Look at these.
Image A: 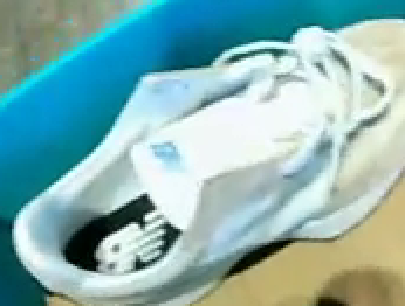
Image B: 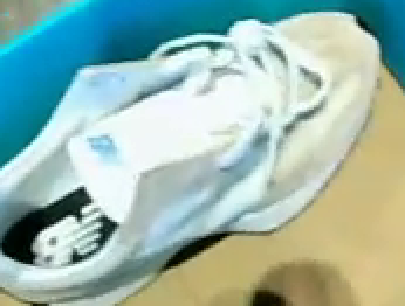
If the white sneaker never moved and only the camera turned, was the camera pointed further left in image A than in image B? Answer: yes
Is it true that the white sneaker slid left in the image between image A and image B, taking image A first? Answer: yes
